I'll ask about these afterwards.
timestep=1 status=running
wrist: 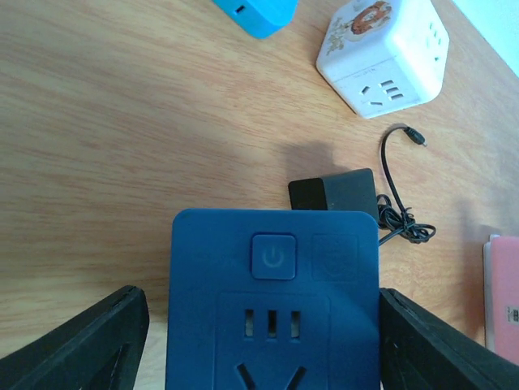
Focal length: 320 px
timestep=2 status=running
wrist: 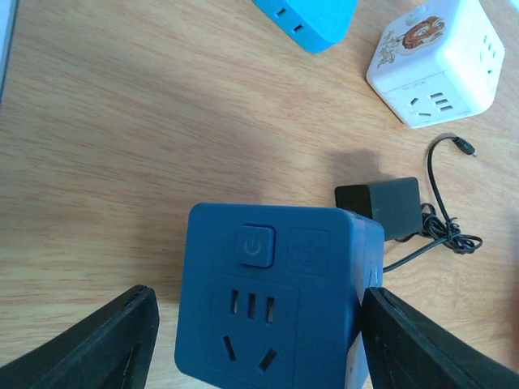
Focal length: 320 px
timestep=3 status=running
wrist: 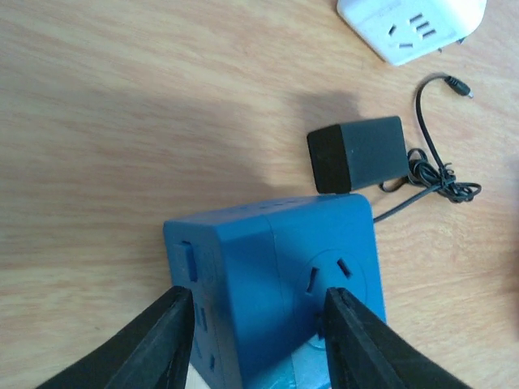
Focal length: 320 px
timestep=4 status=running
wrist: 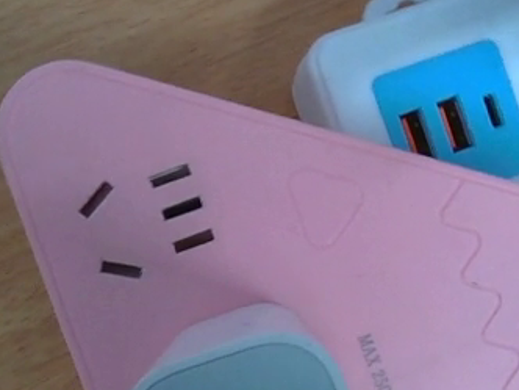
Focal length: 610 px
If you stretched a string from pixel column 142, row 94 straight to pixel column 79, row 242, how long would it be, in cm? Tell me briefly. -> About 3 cm, straight-line.
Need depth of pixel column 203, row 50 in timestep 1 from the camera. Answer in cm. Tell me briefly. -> Roughly 15 cm from the viewpoint.
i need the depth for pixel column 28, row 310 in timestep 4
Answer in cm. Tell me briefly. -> About 16 cm from the camera.
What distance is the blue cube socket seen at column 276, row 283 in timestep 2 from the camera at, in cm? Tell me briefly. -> About 9 cm from the camera.
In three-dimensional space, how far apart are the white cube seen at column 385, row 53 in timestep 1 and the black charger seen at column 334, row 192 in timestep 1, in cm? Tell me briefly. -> ~8 cm
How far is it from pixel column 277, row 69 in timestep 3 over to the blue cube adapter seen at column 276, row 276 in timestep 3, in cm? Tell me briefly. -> Roughly 12 cm in a straight line.
